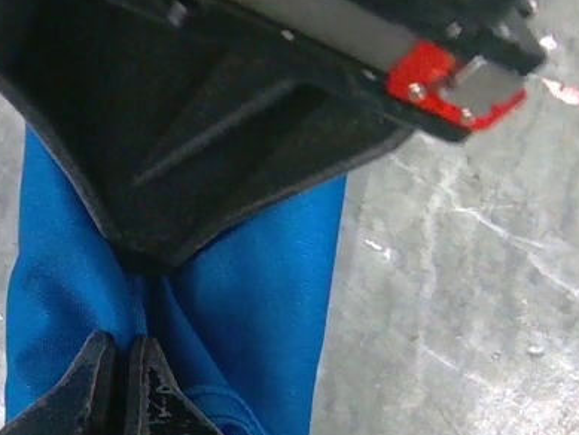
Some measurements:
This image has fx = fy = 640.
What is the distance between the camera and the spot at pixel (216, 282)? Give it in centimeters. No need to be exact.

It's roughly 15 centimeters from the lens.

